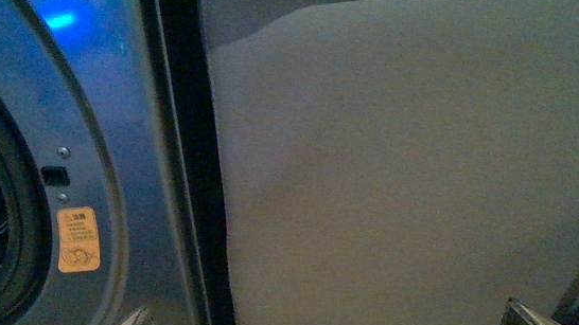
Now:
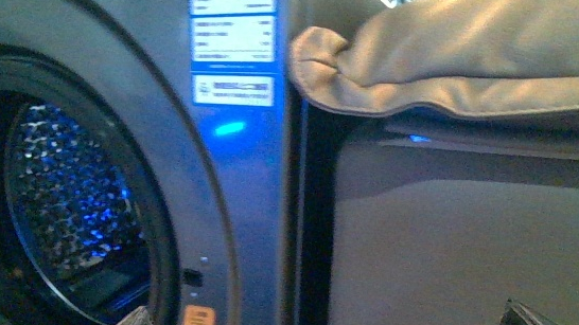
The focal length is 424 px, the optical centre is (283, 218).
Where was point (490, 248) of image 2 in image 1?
[376, 75]
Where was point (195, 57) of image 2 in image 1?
out of view
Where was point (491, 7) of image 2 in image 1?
out of view
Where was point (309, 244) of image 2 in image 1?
[186, 109]
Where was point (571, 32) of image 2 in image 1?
out of view
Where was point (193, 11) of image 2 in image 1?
out of view
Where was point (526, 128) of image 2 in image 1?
out of view
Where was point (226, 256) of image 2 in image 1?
[91, 140]
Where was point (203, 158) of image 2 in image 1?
[25, 13]
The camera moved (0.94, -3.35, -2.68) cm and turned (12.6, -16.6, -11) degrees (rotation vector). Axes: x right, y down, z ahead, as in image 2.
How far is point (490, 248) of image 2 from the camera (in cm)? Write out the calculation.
In image 1: (376, 75)
Lens distortion: small
Corrected for the turn = (376, 75) rotated by (-12.6, 16.6, 11) degrees = (529, 196)
Disparity in y = 196 - 248 = -52 px
Pixels from centre = 196 - 218 = -22 px
Depth = (focal length × move down - pixels from centre × move ahead) / disparity = (424 × (-3.35) - (-22) × (-2.68)) / (-52) = (-1420.4 - 58.96) / (-52) = -1479.36 / (-52) = 28.4 cm
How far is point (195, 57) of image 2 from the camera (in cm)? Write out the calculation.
In image 1: out of view, so can't triangulate
Estimated depth ≈ 29.4 cm
